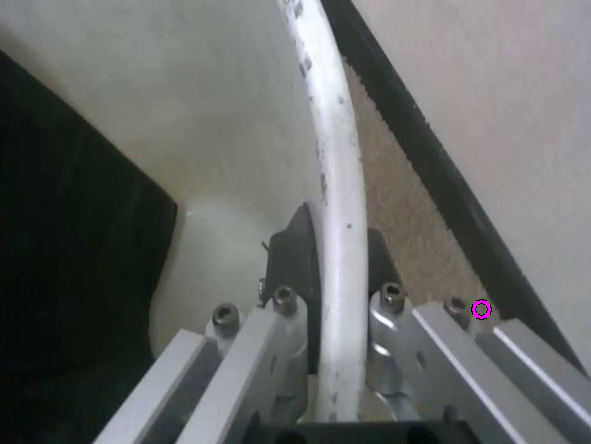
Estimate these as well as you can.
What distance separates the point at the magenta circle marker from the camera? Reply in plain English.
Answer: 34.3cm, roughly.
